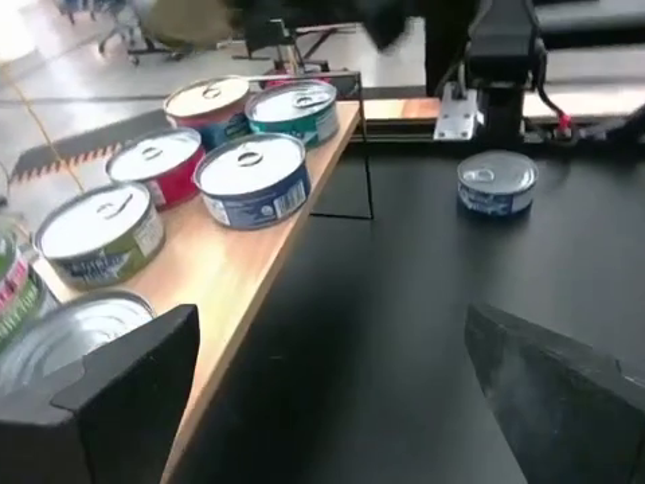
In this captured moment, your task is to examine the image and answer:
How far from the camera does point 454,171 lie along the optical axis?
1.915 ft

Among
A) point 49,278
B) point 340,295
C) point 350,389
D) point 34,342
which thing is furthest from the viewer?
point 340,295

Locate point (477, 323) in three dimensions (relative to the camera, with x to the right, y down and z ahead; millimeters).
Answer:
(36, 19, 103)

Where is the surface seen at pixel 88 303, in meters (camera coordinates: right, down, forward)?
(-0.131, 0.034, 0.234)

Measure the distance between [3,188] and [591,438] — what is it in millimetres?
3225

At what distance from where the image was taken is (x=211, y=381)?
227 millimetres

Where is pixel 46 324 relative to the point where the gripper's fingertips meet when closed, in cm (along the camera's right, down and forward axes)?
(-15.3, 2.5, 11.5)

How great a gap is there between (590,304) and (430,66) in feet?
2.057

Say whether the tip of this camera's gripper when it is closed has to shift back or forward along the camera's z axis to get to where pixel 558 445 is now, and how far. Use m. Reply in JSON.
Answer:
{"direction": "back", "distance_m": 0.033}

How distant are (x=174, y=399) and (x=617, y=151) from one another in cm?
63.1

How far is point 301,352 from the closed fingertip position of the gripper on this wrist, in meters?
0.308

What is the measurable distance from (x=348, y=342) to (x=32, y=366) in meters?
0.264

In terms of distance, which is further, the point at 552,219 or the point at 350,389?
the point at 552,219

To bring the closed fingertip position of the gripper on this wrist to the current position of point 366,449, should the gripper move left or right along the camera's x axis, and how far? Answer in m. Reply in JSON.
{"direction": "right", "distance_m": 0.030}

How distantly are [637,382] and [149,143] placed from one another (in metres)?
0.392

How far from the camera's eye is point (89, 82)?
3.772 metres

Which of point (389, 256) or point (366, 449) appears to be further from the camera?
point (389, 256)

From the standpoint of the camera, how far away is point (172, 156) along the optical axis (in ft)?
1.156

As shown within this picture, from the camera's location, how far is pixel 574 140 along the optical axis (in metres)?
0.565

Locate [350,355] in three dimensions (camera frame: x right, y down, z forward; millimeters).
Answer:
(24, 103, 396)

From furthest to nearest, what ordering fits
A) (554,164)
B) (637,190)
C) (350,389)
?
(554,164), (637,190), (350,389)

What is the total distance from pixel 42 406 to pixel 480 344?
87 millimetres

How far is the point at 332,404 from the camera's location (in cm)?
36.2

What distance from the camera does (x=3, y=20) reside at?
4.044 metres

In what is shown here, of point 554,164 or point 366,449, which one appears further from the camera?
point 554,164

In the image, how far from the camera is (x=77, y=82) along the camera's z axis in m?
3.823

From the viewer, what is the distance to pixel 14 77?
4181 mm
